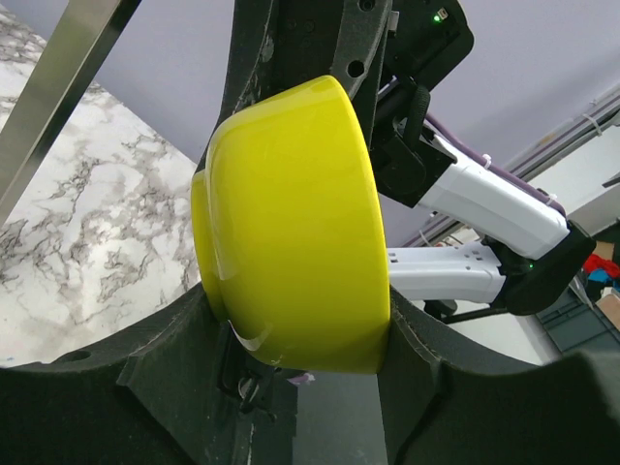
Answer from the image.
Question: From this vantage point, how far off is the surface at (232, 241)? Use a full sentence.
Answer: The distance from the camera to the surface at (232, 241) comes out to 10.2cm.

Question: Let me know how far beyond the surface at (307, 156) the surface at (376, 154) sits along the viewing direction. Use a full sentence.
Answer: The additional distance from the camera to the surface at (376, 154), beyond the surface at (307, 156), is 19.4cm.

Question: Any idea how far the surface at (384, 369) is from the surface at (524, 90)? Use a full sentence.
Answer: The distance of the surface at (384, 369) from the surface at (524, 90) is about 66.0cm.

Question: The surface at (568, 314) is how far from the camera? Use a full sentence.
Answer: The surface at (568, 314) is at a depth of 214.5cm.

Question: Tell me if the surface at (384, 369) is nearer to the camera than 4.9cm. Write 1 for yes and 0 for no.
Answer: 0

